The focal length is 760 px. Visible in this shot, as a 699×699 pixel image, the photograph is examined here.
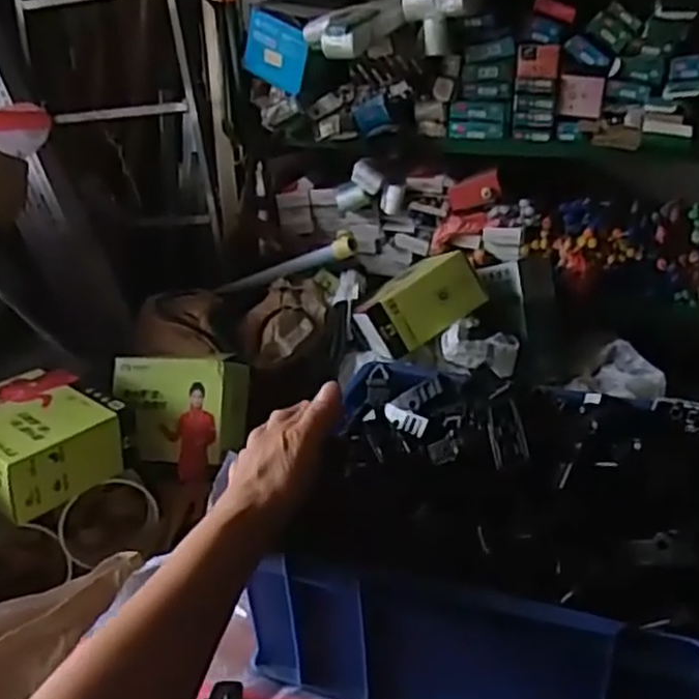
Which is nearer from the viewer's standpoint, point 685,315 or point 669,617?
point 669,617

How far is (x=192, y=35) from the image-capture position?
177.3 centimetres

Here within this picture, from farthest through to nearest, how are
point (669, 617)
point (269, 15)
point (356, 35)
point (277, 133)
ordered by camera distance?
1. point (277, 133)
2. point (269, 15)
3. point (356, 35)
4. point (669, 617)

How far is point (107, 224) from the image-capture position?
1.881 metres

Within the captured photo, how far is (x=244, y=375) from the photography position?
1561mm

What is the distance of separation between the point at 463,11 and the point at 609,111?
0.375 metres

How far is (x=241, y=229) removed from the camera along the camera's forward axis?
1.962 metres

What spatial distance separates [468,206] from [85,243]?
94.6cm

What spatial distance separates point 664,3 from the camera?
4.894 ft

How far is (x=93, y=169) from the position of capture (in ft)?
6.267

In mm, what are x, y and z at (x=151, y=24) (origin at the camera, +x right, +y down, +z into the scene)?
(-526, -864, 2029)

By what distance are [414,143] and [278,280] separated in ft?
1.516

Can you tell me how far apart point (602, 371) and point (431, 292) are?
0.412 m

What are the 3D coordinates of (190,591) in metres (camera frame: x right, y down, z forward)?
(-0.077, 0.117, 0.362)

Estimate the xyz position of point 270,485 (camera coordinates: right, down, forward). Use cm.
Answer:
(-4.5, 7.7, 42.6)

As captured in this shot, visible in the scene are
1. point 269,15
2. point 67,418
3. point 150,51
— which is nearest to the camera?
point 67,418

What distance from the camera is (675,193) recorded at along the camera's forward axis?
1851mm

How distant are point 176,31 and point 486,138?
2.454ft

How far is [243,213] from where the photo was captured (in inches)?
76.60

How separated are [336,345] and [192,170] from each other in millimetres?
752

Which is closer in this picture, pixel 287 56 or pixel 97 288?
pixel 287 56

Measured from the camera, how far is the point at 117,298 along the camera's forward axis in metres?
1.911

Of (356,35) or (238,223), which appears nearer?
(356,35)
